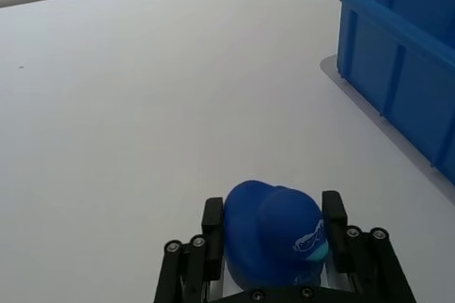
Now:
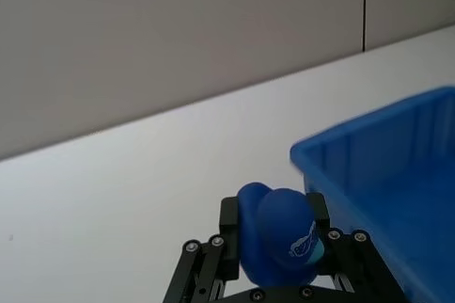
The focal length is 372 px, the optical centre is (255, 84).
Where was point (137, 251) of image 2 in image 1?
[154, 83]
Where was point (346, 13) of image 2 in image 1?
out of view
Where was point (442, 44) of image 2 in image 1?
out of view
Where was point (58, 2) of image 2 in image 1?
out of view
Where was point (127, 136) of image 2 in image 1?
out of view
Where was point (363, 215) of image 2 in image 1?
[417, 32]
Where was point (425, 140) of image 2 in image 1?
out of view
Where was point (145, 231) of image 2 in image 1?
[162, 68]
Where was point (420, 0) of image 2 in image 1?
out of view
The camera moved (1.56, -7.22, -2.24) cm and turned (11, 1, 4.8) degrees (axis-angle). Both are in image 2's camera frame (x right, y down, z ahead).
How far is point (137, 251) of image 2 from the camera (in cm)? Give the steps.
In image 1: (154, 83)
Lens distortion: small
With the camera's turn undone = (154, 83) rotated by (-11, -1, -4.8) degrees = (148, 164)
Parallax in y = 164 − 251 = -87 px
Pixels from centre = 164 − 84 = 80 px
Depth = (focal length × move down − pixels from centre × move ahead) / parallax = (372 × (-7.22) − 80 × (-2.24)) / (-87) = (-2685.84 − (-179.2)) / (-87) = -2506.64 / (-87) = 28.8 cm
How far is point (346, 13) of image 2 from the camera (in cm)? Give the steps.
In image 1: out of view, so can't triangulate
Depth ≈ 56.5 cm
